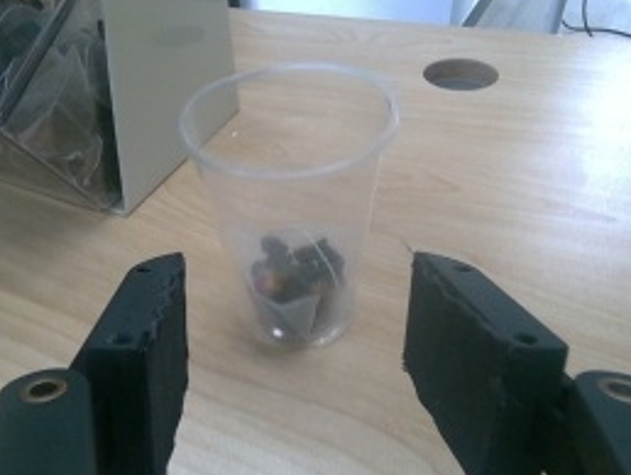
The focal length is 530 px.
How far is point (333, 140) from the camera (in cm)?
20.7
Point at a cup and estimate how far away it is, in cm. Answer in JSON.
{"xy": [267, 172], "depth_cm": 14.7}
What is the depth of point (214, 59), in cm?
31.6
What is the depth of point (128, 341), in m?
0.076
